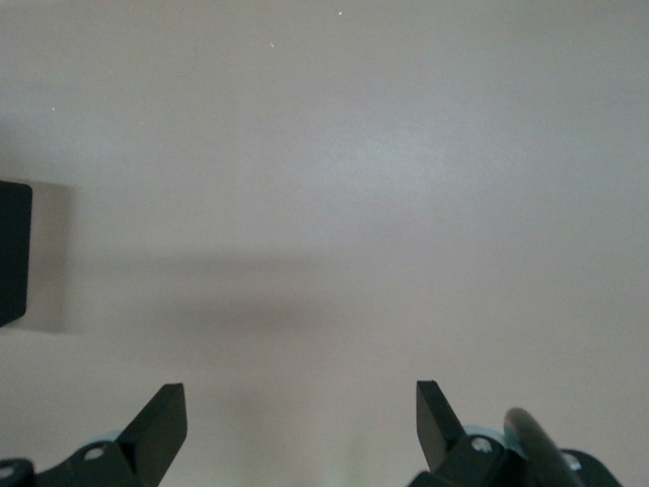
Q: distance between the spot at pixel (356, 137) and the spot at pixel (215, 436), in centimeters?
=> 56.8 centimeters
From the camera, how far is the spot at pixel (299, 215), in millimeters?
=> 641 millimeters
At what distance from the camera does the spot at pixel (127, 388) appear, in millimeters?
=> 679 millimeters
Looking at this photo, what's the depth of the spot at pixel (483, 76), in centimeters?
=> 61.2 centimeters
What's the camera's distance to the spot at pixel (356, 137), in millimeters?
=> 626 millimeters
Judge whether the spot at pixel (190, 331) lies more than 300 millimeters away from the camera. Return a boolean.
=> true
